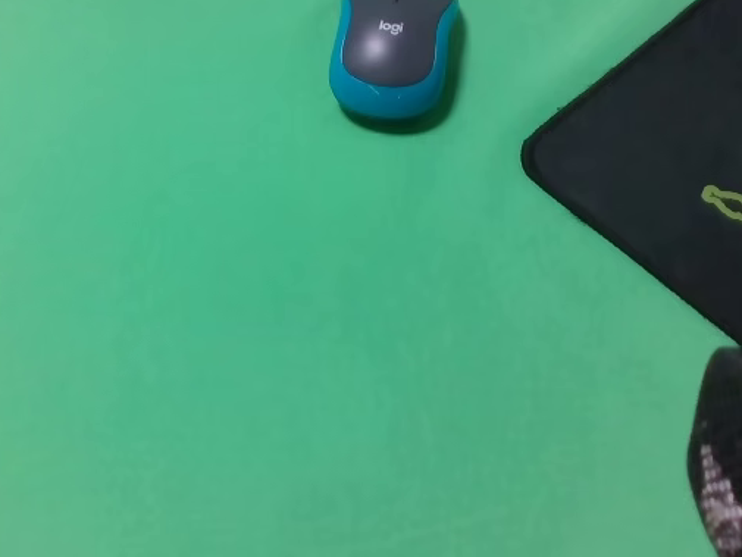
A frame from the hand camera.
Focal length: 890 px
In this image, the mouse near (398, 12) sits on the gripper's right.
